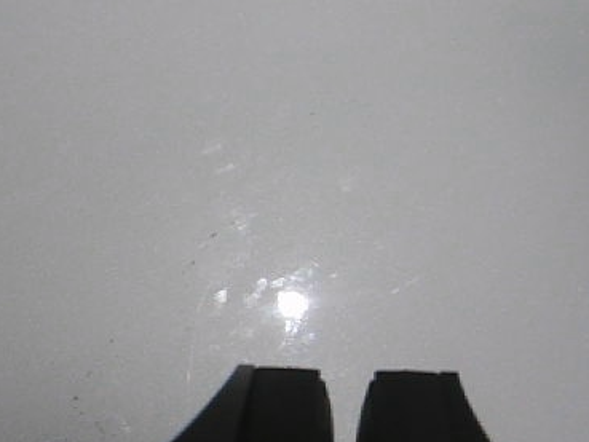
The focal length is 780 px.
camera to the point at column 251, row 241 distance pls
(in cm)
Its depth is about 38 cm.
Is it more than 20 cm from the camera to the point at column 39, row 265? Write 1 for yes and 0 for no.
1
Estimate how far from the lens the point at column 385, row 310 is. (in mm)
About 354 mm.
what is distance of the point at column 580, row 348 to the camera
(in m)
About 0.33 m.
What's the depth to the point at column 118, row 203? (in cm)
Estimated at 41 cm.
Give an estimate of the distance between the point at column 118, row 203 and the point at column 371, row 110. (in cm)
It comes to 14 cm.
